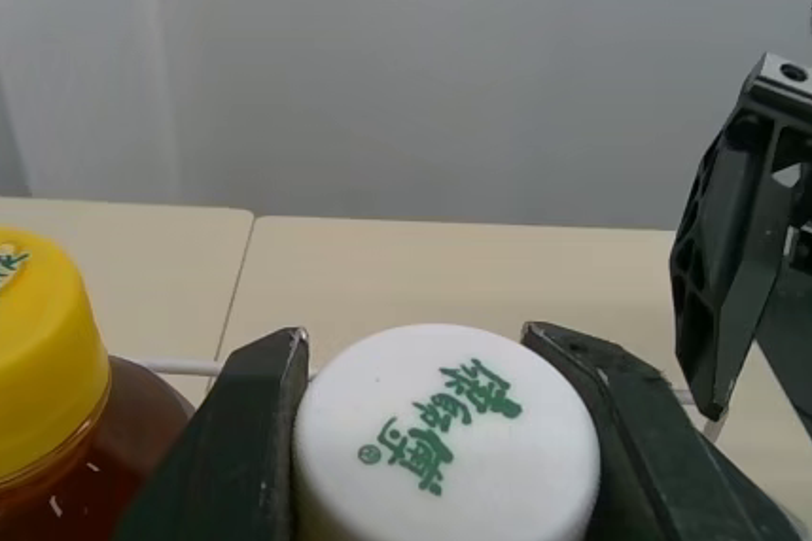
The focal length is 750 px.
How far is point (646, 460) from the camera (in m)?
0.067
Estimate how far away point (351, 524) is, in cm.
6.9
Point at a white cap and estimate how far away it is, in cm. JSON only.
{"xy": [449, 447], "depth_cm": 7.4}
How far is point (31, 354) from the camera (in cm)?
8.7
